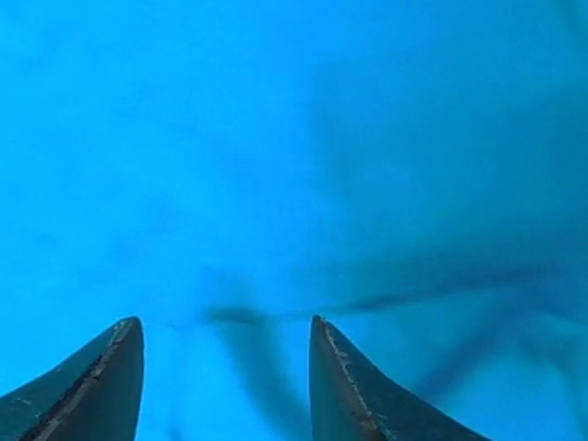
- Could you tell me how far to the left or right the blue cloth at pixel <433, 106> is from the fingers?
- Right 6.7 cm.
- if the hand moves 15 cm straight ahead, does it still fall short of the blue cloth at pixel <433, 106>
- No.
